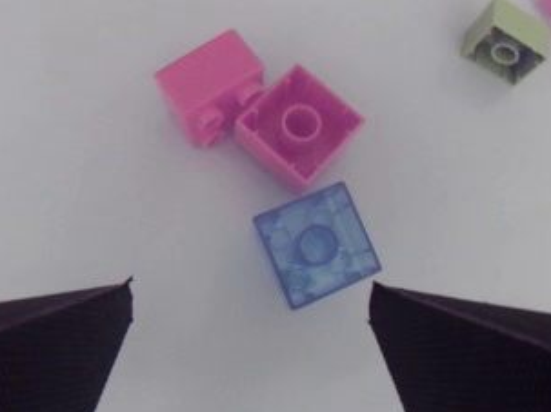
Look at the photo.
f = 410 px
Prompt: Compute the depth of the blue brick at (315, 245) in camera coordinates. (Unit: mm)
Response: 128 millimetres

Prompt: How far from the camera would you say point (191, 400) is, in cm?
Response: 13.5 centimetres

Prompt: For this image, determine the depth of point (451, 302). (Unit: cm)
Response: 7.9 centimetres

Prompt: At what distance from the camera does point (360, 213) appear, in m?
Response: 0.153 metres

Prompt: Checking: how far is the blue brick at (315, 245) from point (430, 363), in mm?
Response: 58 millimetres

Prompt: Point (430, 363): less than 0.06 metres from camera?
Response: no

